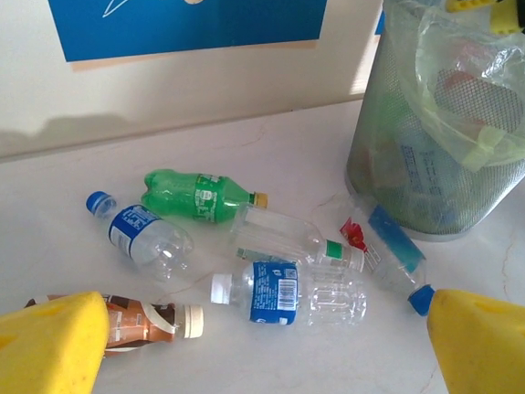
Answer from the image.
**Question:** If only the right half of the picture were blacked out, would the blue-capped bottle at [142, 237] be mostly blacked out too?
[a] yes [b] no
**Answer:** [b]

**Question:** If a laser pointer held at the flattened bottle at [390, 253] put its dot on the brown-labelled bottle at [142, 318], in which direction across the image was it shining, right or left?
[a] right [b] left
**Answer:** [b]

**Question:** If the blue-capped bottle at [142, 237] should be pushed toward the flattened bottle at [390, 253], do the fingers go on its left or right side in the camera image?
[a] right [b] left
**Answer:** [b]

**Question:** To bring the green bottle at [198, 197] toward the white-capped blue-labelled bottle at [284, 293], should the gripper drag it rightward in the image?
[a] no [b] yes
**Answer:** [b]

**Question:** If I'm looking into the lens and want the brown-labelled bottle at [142, 318] moved next to the white-capped blue-labelled bottle at [284, 293], do I move it to my right or left?
[a] left [b] right
**Answer:** [a]

